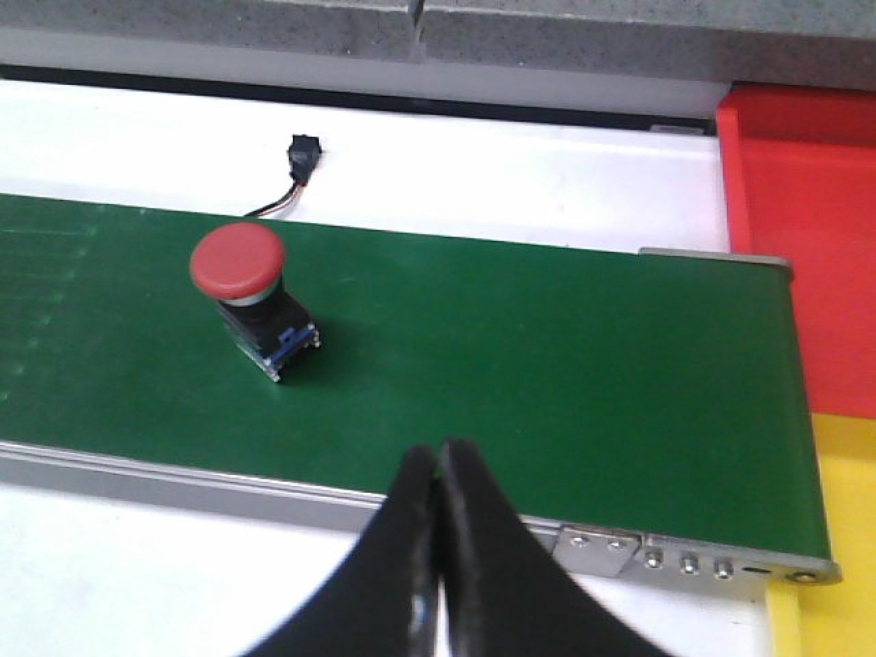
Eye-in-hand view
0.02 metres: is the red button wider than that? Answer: yes
